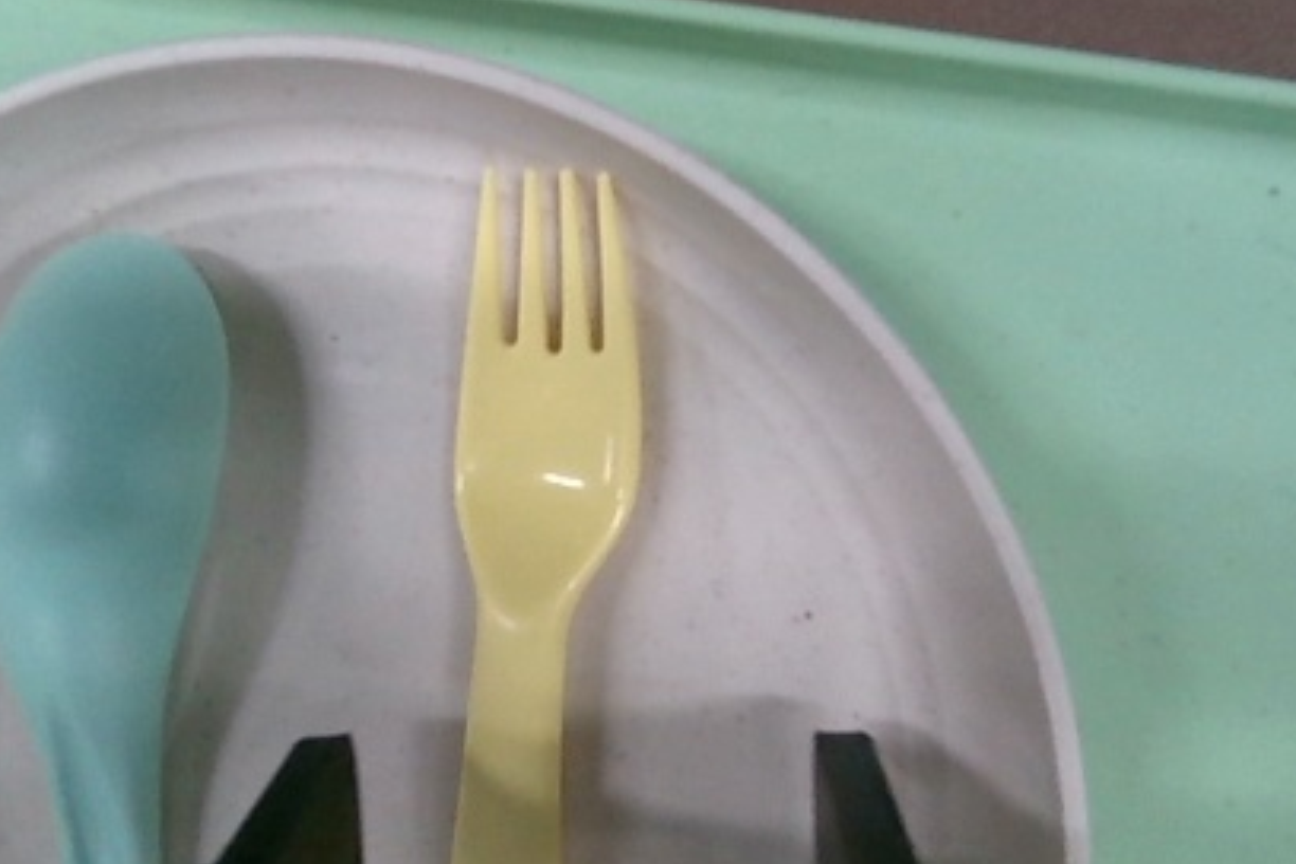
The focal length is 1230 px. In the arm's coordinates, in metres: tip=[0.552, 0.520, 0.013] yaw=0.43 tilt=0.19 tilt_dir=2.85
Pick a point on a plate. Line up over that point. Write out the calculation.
Plate: at (817, 573)
Going straight down, the gripper lands at: (591, 776)
Gap right in the image ≈ 0.031 m
Gap up in the image ≈ 0.027 m
Image right, in the arm's axes = (cos(yaw), sin(yaw)) = (cos(0.43), sin(0.43)) = (0.909, 0.417)
Image up, in the arm's axes = (-sin(yaw), cos(yaw)) = (-0.417, 0.909)
Move = gap right × image right + gap up × image up = 0.031 × (0.909, 0.417) + 0.027 × (-0.417, 0.909) = (0.017, 0.037) m
New position = tip + move = (0.552, 0.520) + (0.017, 0.037) = (0.569, 0.557) m
Length of the move = √(0.017² + 0.037²) = 0.041 m
Lined up already (within 0.02 m)? 0.041 ≥ 0.02, so no
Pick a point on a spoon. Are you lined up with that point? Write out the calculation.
Spoon: at (96, 430)
Going straight down, the gripper lands at: (591, 776)
Gap right in the image ≈ -0.061 m
Gap up in the image ≈ 0.049 m
Image right, in the arm's axes = (cos(yaw), sin(yaw)) = (cos(0.43), sin(0.43)) = (0.909, 0.417)
Image up, in the arm's axes = (-sin(yaw), cos(yaw)) = (-0.417, 0.909)
Move = gap right × image right + gap up × image up = -0.061 × (0.909, 0.417) + 0.049 × (-0.417, 0.909) = (-0.076, 0.019) m
New position = tip + move = (0.552, 0.520) + (-0.076, 0.019) = (0.476, 0.539) m
Length of the move = √((-0.076)² + 0.019²) = 0.078 m
Lined up (within 0.02 m)? 0.078 ≥ 0.02, so no
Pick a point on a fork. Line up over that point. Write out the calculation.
Fork: at (547, 449)
Going straight down, the gripper lands at: (591, 776)
Gap right in the image ≈ -0.003 m
Gap up in the image ≈ 0.046 m
Image right, in the arm's axes = (cos(yaw), sin(yaw)) = (cos(0.43), sin(0.43)) = (0.909, 0.417)
Image up, in the arm's axes = (-sin(yaw), cos(yaw)) = (-0.417, 0.909)
Move = gap right × image right + gap up × image up = -0.003 × (0.909, 0.417) + 0.046 × (-0.417, 0.909) = (-0.022, 0.041) m
New position = tip + move = (0.552, 0.520) + (-0.022, 0.041) = (0.530, 0.561) m
Length of the move = √((-0.022)² + 0.041²) = 0.047 m
Lined up already (within 0.02 m)? 0.047 ≥ 0.02, so no
